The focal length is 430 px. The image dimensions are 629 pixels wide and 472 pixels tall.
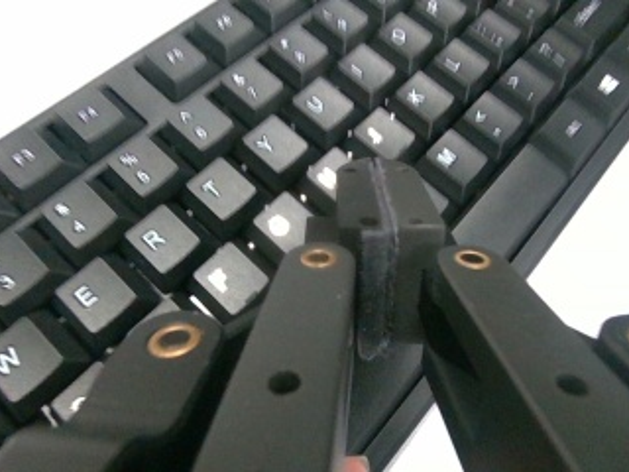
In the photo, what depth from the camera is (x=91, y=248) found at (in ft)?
0.344

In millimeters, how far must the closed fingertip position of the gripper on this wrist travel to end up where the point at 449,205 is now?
25

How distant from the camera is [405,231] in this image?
7.6cm

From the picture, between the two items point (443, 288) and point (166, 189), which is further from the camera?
point (166, 189)

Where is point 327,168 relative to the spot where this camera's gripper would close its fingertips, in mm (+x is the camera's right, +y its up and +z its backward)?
(-8, 13, -7)

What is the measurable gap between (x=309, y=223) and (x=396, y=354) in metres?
0.036

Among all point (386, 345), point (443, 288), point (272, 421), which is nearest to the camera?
point (272, 421)

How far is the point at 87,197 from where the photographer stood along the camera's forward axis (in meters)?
0.108

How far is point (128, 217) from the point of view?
0.357ft

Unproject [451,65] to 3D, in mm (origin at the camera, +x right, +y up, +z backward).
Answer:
(42, 52, -128)

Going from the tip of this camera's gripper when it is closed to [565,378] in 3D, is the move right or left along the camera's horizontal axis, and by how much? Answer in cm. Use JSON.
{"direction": "right", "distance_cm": 1.8}

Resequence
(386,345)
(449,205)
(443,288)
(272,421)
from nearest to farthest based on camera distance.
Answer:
(272,421) < (443,288) < (386,345) < (449,205)

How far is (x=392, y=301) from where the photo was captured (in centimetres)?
8.1

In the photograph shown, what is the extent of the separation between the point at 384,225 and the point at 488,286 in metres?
0.021

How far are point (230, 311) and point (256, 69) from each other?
7.0 centimetres

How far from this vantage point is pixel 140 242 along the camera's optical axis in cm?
10.4

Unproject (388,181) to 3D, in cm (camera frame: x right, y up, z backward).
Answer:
(1.6, 1.2, -9.0)

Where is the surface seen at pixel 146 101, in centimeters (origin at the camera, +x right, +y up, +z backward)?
(-4.7, 3.8, -12.3)

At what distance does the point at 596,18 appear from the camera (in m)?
0.140

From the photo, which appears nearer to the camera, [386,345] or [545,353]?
[545,353]

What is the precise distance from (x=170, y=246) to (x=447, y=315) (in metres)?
0.067

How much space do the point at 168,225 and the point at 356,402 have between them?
0.061 m

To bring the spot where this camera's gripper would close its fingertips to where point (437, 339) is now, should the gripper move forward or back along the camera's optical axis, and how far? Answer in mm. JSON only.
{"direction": "back", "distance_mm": 32}

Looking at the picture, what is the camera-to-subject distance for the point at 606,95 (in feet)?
0.420

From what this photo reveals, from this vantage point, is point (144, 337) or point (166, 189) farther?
point (166, 189)

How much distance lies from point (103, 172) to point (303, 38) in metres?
0.069

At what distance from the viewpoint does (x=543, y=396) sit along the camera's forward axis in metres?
0.046
